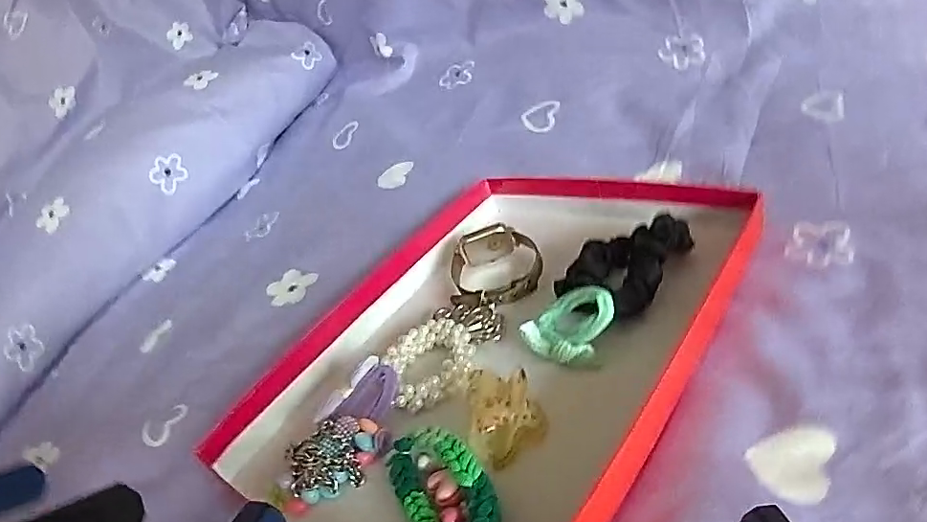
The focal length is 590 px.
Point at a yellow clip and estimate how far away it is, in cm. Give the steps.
Location: (507, 423)
Edges: (505, 375), (507, 465)
Size in the image = sqrt((507 - 505)^2 + (465 - 375)^2) = 90 px
Physical size: about 4.0 cm
Distance = focal length * physical size / size in the image = 590 * 4.0 / 90 = 26.2 cm
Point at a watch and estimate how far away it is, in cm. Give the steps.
Location: (495, 260)
Edges: (450, 266), (542, 261)
Size in the image = sqrt((542 - 450)^2 + (266 - 261)^2) = 92 px
Physical size: about 6.0 cm
Distance = focal length * physical size / size in the image = 590 * 6.0 / 92 = 38.5 cm
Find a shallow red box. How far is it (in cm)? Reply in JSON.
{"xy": [647, 413], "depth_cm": 22.1}
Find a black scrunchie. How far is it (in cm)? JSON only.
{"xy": [634, 252], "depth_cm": 31.1}
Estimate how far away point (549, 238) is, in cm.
39.2
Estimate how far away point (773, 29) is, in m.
0.423
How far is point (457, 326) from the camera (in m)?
0.331
